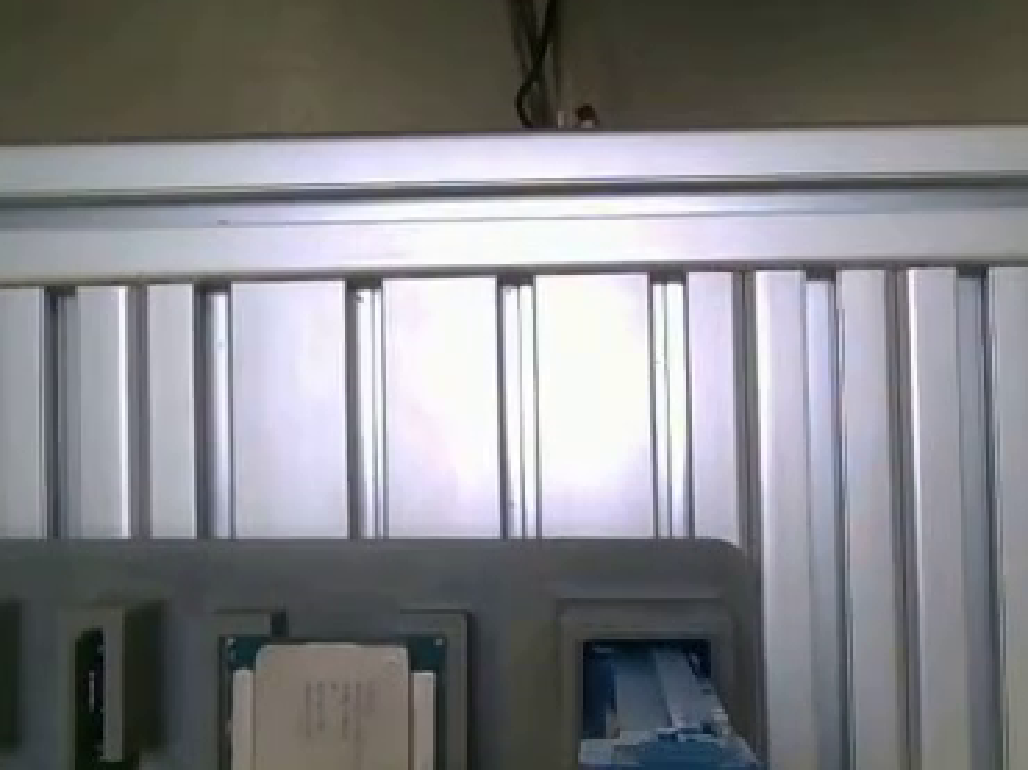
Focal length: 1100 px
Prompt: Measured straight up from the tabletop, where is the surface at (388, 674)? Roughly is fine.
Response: Its height is 0.02 meters.

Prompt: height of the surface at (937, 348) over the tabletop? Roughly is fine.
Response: Its height is 0.00 meters.

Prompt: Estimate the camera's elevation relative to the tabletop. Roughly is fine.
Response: The camera is at 0.28 meters.

